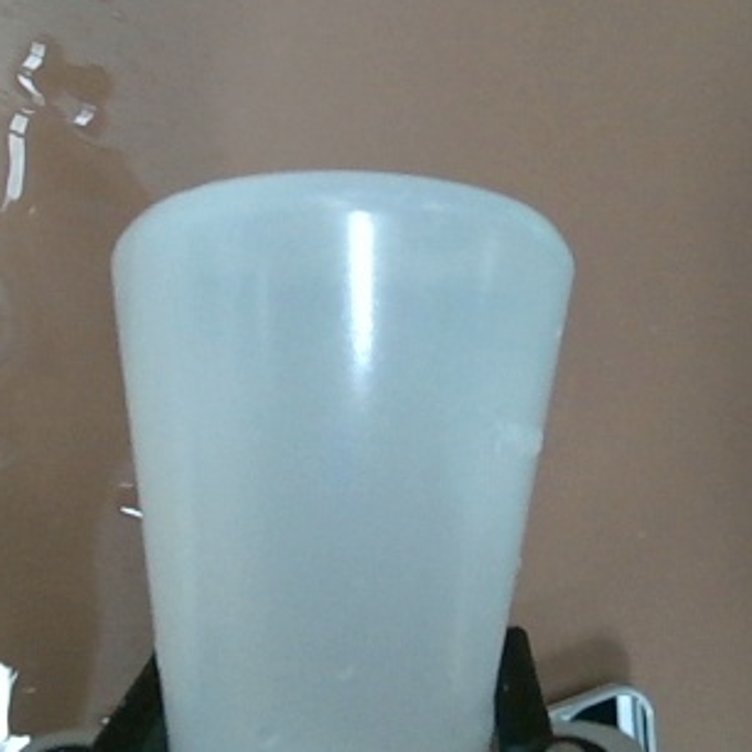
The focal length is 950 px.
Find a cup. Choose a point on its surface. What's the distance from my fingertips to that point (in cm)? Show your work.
Where the fingertips would meet: pixel (343, 672), depth ≈ 16.4 cm
Cup: pixel (337, 332), depth ≈ 11.6 cm
Forward = object depth - fingertip depth = 11.6 - 16.4 = -4.8 cm
Right of the fingertips ≈ 0.3 cm
Down from the fingertips ≈ -5.9 cm
Distance = sqrt(forward^2 + right^2 + down^2) = sqrt((-4.8)^2 + 0.3^2 + (-5.9)^2) = 7.6 cm
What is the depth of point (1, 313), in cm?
31.0
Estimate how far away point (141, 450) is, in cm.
13.3
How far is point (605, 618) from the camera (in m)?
0.427
